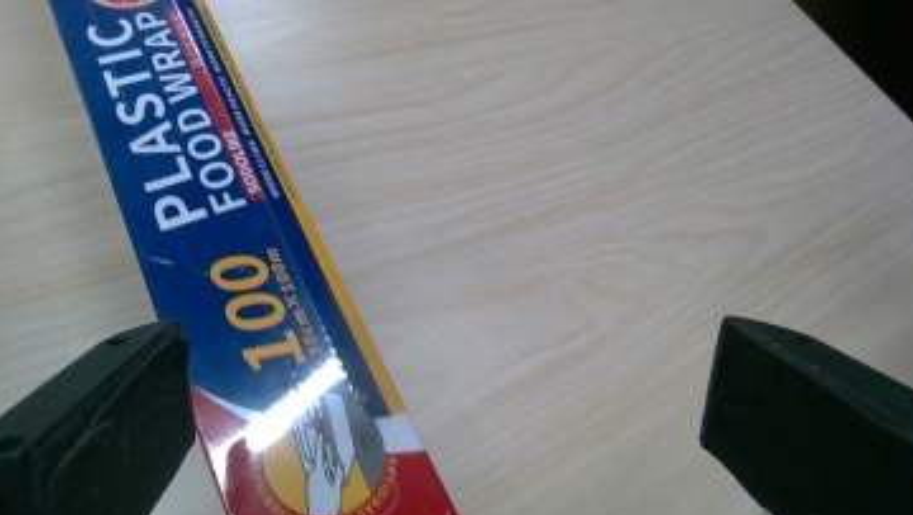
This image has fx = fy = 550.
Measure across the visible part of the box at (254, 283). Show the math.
Physical span ≈ 4.8 cm
Endpoints: (162, 318), (329, 256)
Span in the image = √((329 − 162)² + (318 − 256)²) = 178 px
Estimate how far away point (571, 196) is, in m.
0.264
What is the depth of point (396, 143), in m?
0.256
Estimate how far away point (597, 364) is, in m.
0.225
